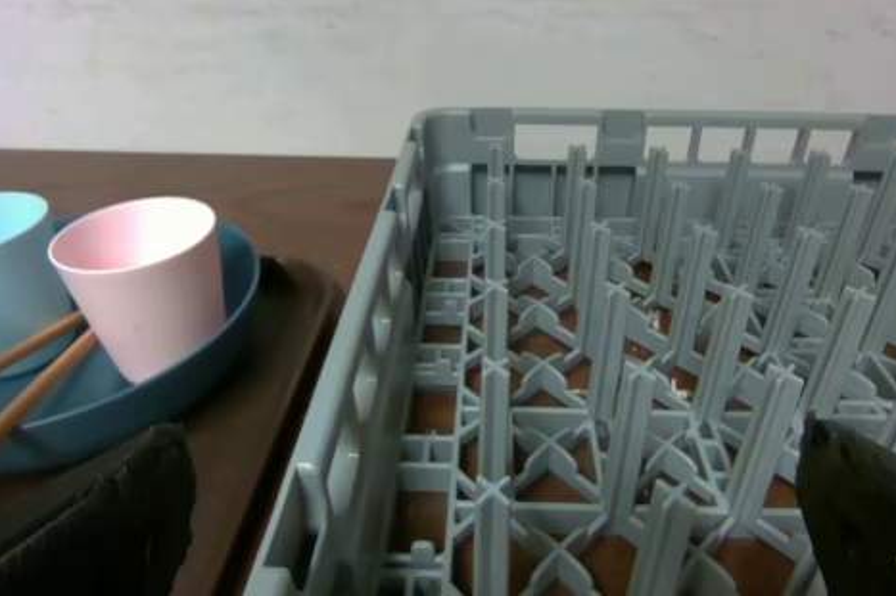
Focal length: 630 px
### How far are the pincers' tips from the wooden chopstick at (71, 357)?
289 mm

### Fingertips to the cup at (169, 276), what's the distance?
247 mm

